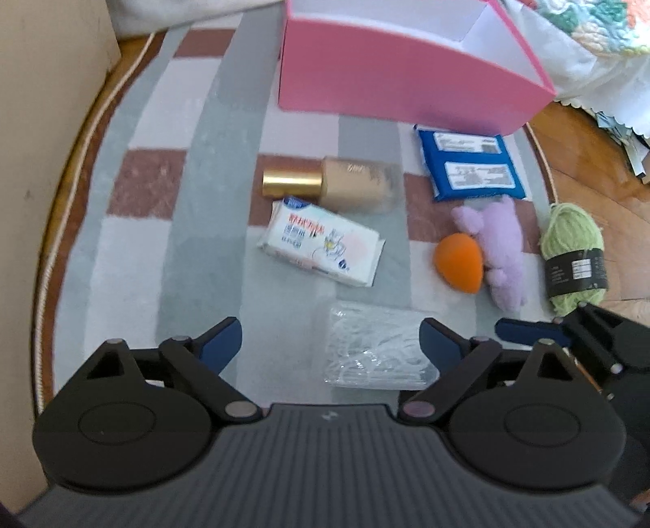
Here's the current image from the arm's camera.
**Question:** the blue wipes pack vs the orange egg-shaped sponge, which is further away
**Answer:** The blue wipes pack

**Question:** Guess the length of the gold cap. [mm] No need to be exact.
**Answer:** Roughly 42 millimetres

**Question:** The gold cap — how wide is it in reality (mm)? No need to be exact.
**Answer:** Roughly 19 millimetres

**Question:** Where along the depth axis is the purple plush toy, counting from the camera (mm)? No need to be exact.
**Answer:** Roughly 218 millimetres

